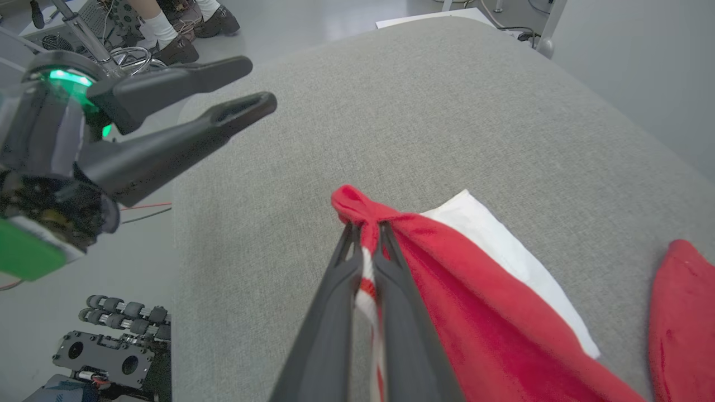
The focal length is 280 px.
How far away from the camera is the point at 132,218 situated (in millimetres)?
815

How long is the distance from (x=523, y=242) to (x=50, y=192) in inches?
10.42

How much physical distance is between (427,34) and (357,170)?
280 mm

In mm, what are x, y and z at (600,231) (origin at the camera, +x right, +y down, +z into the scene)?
(185, 24, 203)

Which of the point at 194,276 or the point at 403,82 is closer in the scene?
the point at 194,276

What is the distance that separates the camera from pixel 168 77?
14.8 cm

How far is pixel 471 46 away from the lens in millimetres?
370

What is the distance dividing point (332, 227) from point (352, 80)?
0.689ft

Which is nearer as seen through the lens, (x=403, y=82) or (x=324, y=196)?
(x=324, y=196)

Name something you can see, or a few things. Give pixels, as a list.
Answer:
- garment [446, 268]

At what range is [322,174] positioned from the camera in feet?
0.880

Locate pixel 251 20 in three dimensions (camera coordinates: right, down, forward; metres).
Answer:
(-0.527, -0.902, 1.354)

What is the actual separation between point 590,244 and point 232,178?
12.71 inches

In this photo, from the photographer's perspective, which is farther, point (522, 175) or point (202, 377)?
point (522, 175)

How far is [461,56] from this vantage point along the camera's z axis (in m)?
0.354

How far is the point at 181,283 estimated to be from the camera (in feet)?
0.807

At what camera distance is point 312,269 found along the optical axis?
220 mm

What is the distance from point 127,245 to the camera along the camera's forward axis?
2.446ft
